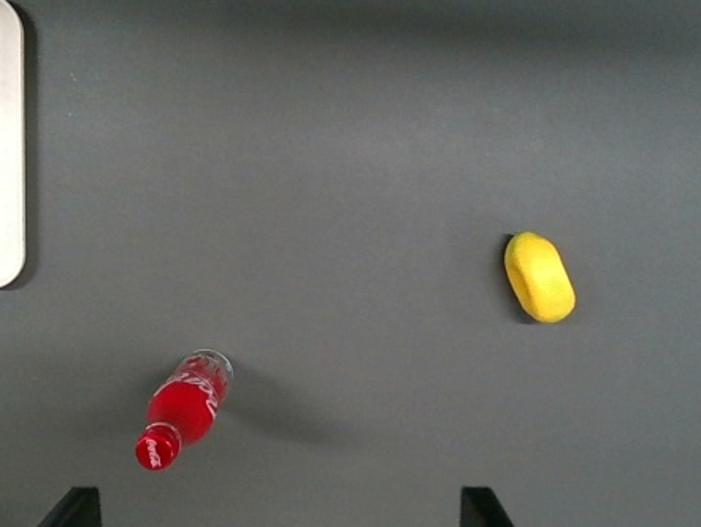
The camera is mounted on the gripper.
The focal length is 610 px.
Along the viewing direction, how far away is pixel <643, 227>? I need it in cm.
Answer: 59.7 centimetres or so.
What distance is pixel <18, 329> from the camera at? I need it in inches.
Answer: About 22.7 inches from the camera.
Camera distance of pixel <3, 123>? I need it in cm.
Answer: Looks like 55.5 centimetres.
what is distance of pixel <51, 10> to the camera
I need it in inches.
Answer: 21.5 inches from the camera.
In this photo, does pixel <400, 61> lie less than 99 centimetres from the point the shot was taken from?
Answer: Yep
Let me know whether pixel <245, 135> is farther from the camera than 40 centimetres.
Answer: Yep
